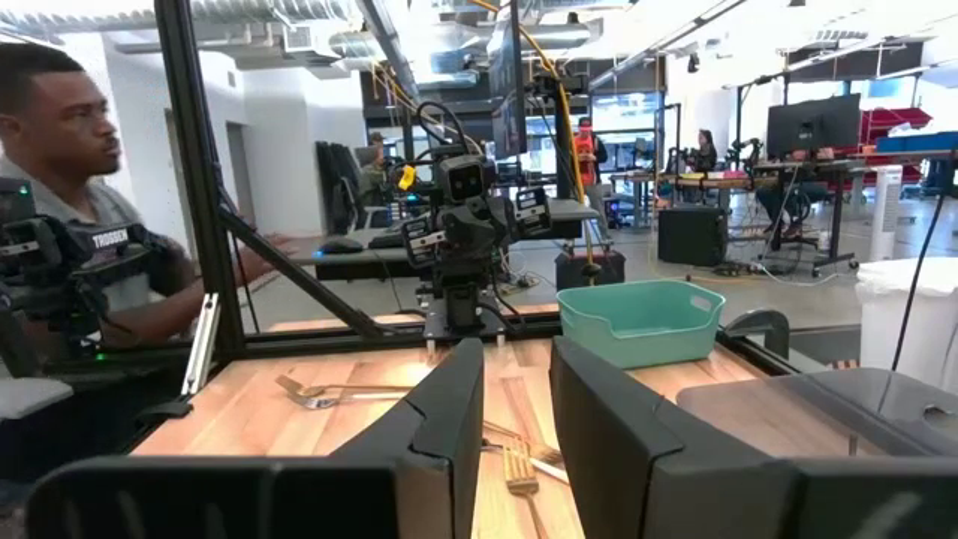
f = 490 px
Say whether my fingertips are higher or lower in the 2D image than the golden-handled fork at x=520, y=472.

higher

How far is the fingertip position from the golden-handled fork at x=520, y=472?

36.1 cm

